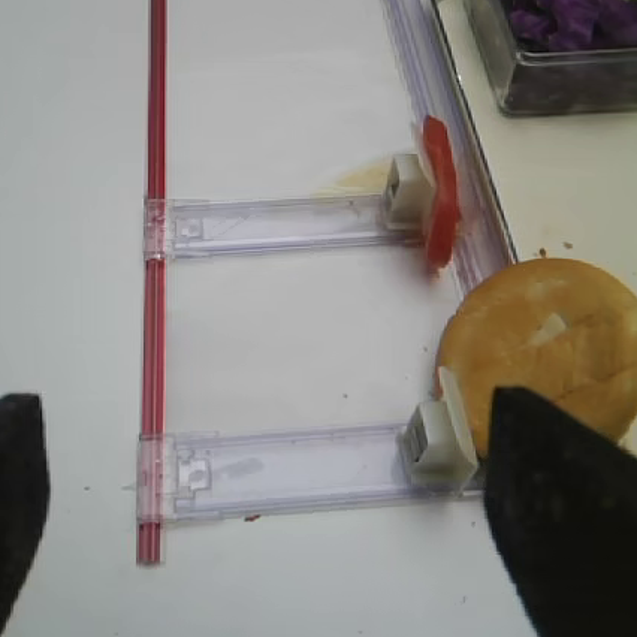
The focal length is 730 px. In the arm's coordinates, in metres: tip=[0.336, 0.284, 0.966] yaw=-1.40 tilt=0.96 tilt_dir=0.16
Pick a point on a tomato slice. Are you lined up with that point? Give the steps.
Tomato slice: pixel (446, 213)
Where the gripper would land if lowered straight down: (260, 631)
Offset right in the image: about 0.090 m
Offset up in the image: about 0.170 m
Image right, in the arm's axes = (cos(yaw), sin(yaw)) = (cos(-1.40), sin(-1.40)) = (0.170, -0.985)
Image up, in the arm's axes = (-sin(yaw), cos(yaw)) = (0.985, 0.170)
Move = offset right * image right + offset up * image up = 0.090 * (0.170, -0.985) + 0.170 * (0.985, 0.170) = (0.183, -0.060) m
New position = tip + move = (0.336, 0.284) + (0.183, -0.060) = (0.519, 0.224) m
Distance to move = sqrt(0.183^2 + (-0.060)^2) = 0.193 m
Lined up (within 0.02 m)? 0.193 >= 0.02, so no
